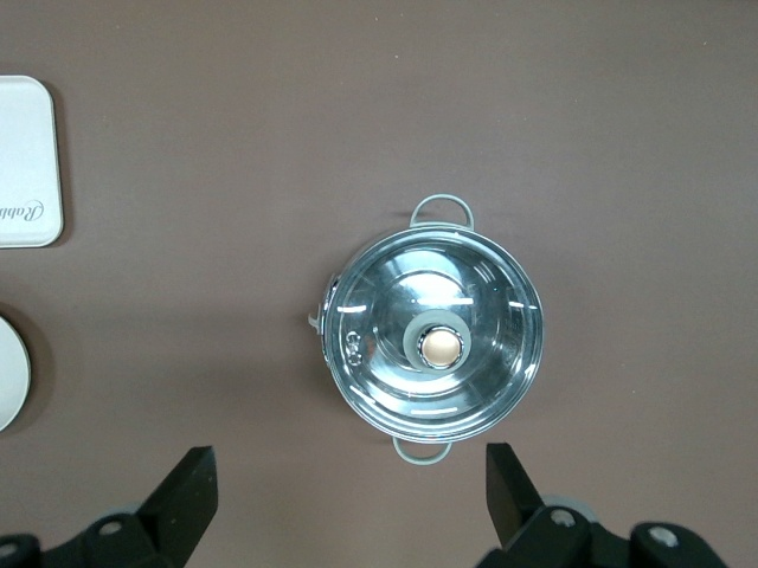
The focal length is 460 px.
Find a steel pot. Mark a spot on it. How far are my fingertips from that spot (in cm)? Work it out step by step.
Where the fingertips would meet: at (351, 452), depth: about 16.4 cm
Steel pot: at (428, 324), depth: about 45.8 cm
Ahead = object depth - fingertip depth = 45.8 - 16.4 = 29.4 cm
Right of the fingertips: about 5.7 cm
Down from the fingertips: about -2.1 cm
Total distance = sqrt(ahead^2 + right^2 + down^2) = sqrt(29.4^2 + 5.7^2 + (-2.1)^2) = 30.0 cm
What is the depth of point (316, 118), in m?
0.607
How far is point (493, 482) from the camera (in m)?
0.142
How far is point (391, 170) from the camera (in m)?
0.614
